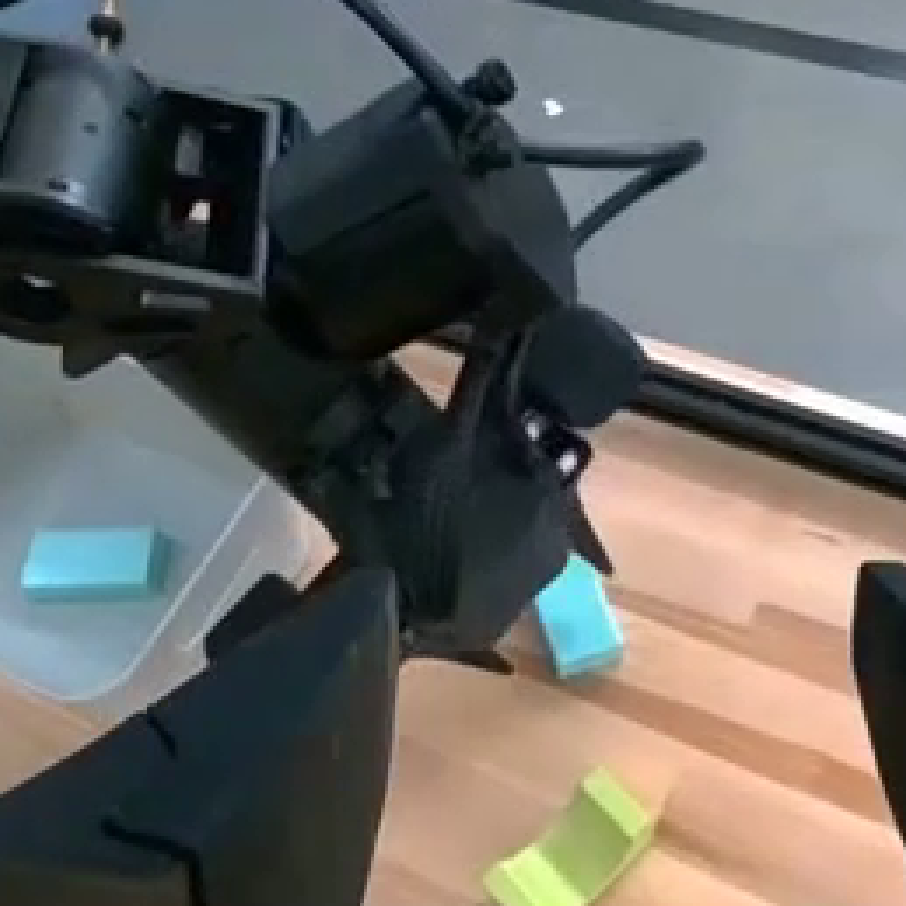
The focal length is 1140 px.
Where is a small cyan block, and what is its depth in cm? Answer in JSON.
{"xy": [96, 564], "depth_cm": 52.0}
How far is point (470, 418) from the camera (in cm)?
33.4
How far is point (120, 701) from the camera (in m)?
0.43
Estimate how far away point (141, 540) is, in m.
0.52
